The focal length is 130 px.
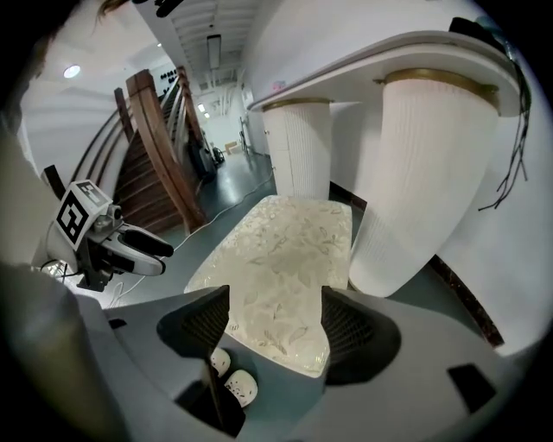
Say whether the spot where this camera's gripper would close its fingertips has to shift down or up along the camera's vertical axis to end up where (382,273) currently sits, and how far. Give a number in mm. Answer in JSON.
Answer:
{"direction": "down", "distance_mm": 120}

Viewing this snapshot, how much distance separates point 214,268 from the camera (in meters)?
0.206

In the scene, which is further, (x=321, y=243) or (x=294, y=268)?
(x=321, y=243)

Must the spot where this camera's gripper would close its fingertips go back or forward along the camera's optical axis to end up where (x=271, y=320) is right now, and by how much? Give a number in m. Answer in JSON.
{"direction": "forward", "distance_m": 0.029}

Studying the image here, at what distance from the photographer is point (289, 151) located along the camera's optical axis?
647mm

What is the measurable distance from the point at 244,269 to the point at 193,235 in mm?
989

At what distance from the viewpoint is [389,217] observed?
0.272 m

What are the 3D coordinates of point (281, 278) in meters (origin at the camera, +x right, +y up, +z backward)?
(0.006, -0.082, -0.178)

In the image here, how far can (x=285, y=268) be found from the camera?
0.189 m

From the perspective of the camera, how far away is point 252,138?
303.5cm

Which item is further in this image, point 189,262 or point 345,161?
point 345,161

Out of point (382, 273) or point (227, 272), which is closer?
point (227, 272)

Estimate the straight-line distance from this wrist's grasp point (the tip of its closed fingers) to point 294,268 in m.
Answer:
0.088

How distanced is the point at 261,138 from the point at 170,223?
2369mm

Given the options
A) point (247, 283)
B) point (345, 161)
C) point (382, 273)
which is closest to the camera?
point (247, 283)

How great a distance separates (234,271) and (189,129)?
2.952 m

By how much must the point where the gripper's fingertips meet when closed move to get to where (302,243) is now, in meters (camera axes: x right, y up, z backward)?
(0.052, 0.016, -0.115)

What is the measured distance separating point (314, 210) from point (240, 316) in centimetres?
24.7

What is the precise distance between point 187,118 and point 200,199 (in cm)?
180.5

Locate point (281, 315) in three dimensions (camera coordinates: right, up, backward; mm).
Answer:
(5, -115, -140)

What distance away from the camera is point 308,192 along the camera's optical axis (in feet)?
2.591

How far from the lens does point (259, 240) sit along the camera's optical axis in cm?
24.2

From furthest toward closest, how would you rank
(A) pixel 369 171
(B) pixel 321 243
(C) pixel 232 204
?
(C) pixel 232 204 > (A) pixel 369 171 > (B) pixel 321 243

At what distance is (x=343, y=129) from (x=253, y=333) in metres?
1.103

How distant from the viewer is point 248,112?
253.7 centimetres

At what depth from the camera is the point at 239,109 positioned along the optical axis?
2895 millimetres

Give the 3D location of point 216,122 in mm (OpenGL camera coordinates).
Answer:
(-2030, 3345, -3535)
